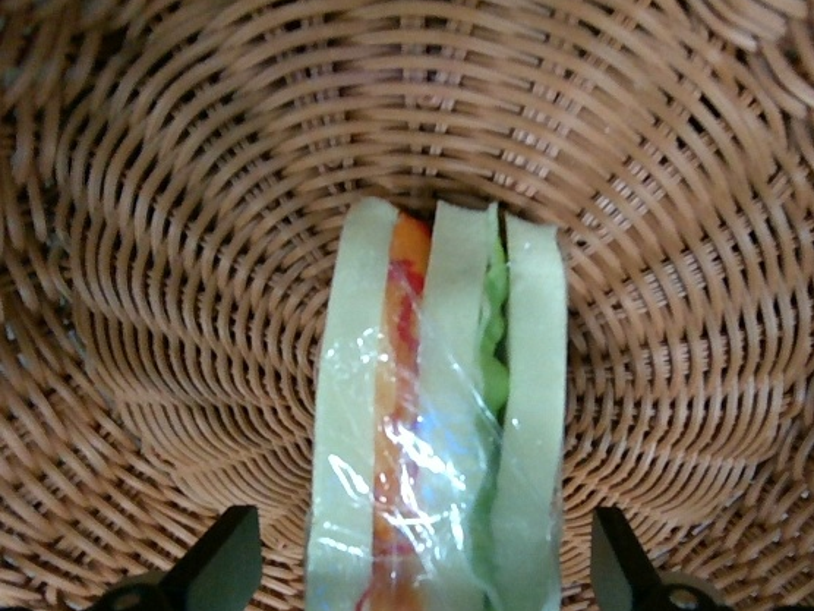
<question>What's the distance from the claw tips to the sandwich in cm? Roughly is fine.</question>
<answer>roughly 6 centimetres</answer>
